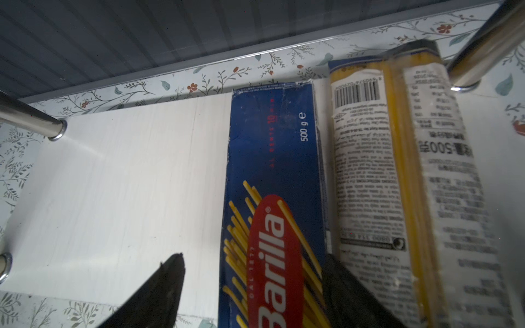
What's the horizontal offset of the Spaghetti box at (x=272, y=246) from the tool tip in this view? 0.013 metres right
Tool tip moves 0.03 metres along its heading. Still short of the Spaghetti box at (x=272, y=246) afterwards? Answer yes or no. No
